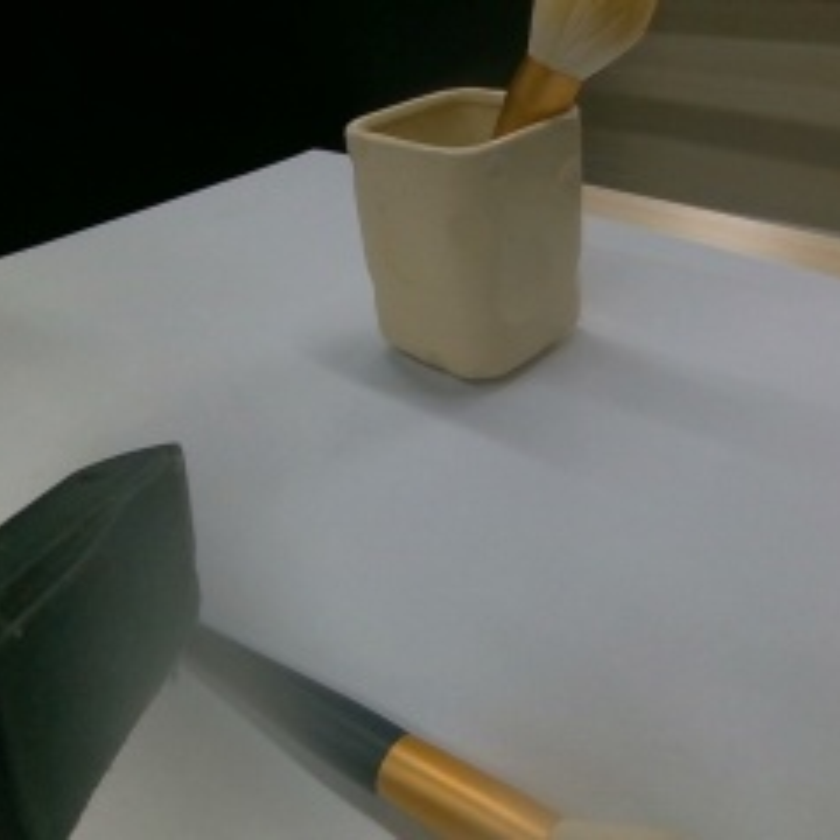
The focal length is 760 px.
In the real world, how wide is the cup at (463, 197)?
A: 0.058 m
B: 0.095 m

B

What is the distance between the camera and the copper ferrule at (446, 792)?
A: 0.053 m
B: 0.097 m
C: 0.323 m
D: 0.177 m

D

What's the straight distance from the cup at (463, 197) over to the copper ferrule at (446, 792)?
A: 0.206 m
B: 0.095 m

A

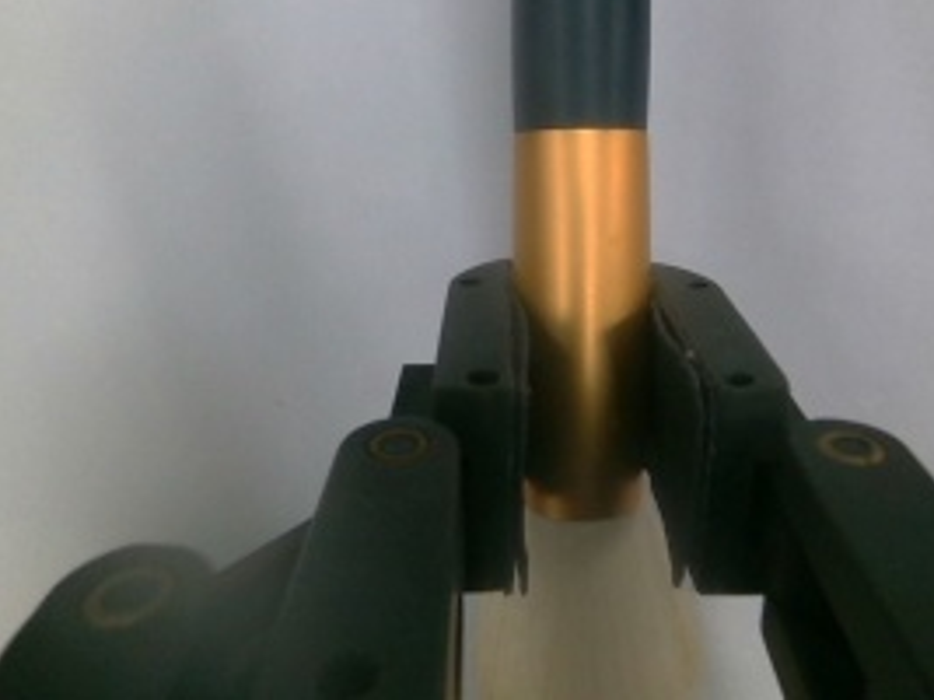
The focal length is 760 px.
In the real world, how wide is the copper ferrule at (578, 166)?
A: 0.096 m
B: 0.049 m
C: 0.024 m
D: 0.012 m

D

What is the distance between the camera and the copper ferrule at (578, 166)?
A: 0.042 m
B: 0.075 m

B

